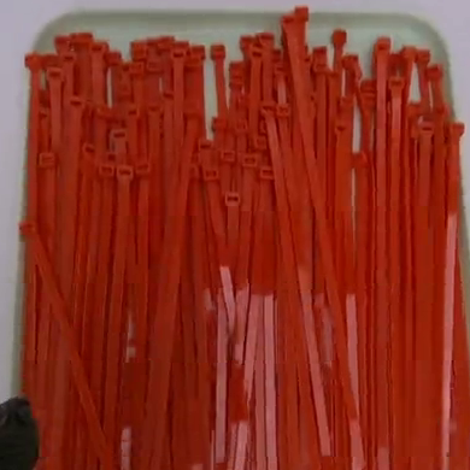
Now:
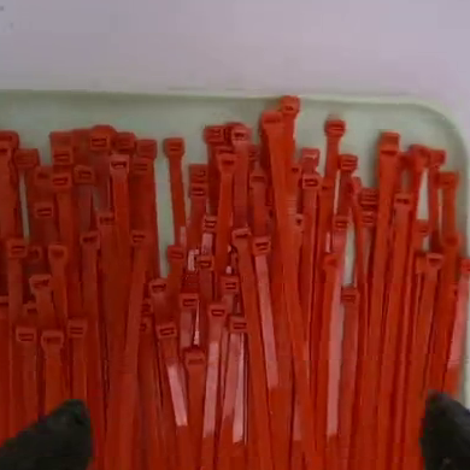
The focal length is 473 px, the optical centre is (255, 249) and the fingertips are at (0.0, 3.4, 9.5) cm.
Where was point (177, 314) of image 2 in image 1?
[219, 165]
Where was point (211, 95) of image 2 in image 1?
[244, 11]
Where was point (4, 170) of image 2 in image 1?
[98, 61]
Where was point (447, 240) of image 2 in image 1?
[436, 111]
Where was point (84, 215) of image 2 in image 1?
[152, 94]
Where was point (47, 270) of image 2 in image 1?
[124, 126]
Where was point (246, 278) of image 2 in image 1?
[272, 137]
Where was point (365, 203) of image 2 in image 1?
[366, 88]
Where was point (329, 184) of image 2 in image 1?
[336, 73]
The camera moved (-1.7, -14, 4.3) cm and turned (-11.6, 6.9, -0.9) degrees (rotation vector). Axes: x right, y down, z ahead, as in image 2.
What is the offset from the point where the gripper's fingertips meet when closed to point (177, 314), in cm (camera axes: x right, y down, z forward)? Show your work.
Same point in image 1: (219, 165)
Lens distortion: small
With the camera's turn undone = (219, 165) rotated by (11.6, -6.9, 0.9) degrees = (159, 57)
Parallax in y = 57 − 314 = -257 px
Pixels from centre = 57 − 249 = -192 px
Depth = (focal length × move down − pixels from centre × move ahead) / parallax = (473 × (-14) − (-192) × 4.3) / (-257) = (-6622 − (-825.6)) / (-257) = -5796.4 / (-257) = 22.6 cm
Right of the camera = (x − centre x) × depth / focal length = (177 − 255) × 22.6 / 473 = -3.7 cm
Down from the camera = (y − centre y) × depth / focal length = (314 − 249) × 22.6 / 473 = 3.1 cm
From the fingertips = (right, down, depth) − fingertips = (-3.7, 3.1, 22.6) − (0.0, 3.4, 9.5) = (-3.7, -0.3, 13.1) cm
Is that point where the fingertips would close? no
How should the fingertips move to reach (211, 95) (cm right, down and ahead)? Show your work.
Same point in image 1: (244, 11)
Lens distortion: small
With the camera's turn undone = (244, 11) rotated by (11.6, -6.9, 0.9) degrees = (186, -129)
Parallax in y = -129 − 95 = -224 px
Pixels from centre = -129 − 249 = -378 px
Depth = (focal length × move down − pixels from centre × move ahead) / parallax = (473 × (-14) − (-378) × 4.3) / (-224) = (-6622 − (-1625.4)) / (-224) = -4996.6 / (-224) = 22.3 cm
Right of the camera = (x − centre x) × depth / focal length = (211 − 255) × 22.3 / 473 = -2.1 cm
Down from the camera = (y − centre y) × depth / focal length = (95 − 249) × 22.3 / 473 = -7.3 cm
From the fingertips = (right, down, depth) − fingertips = (-2.1, -7.3, 22.3) − (0.0, 3.4, 9.5) = (-2.1, -10.7, 12.8) cm
Is that point where the fingertips would close? no
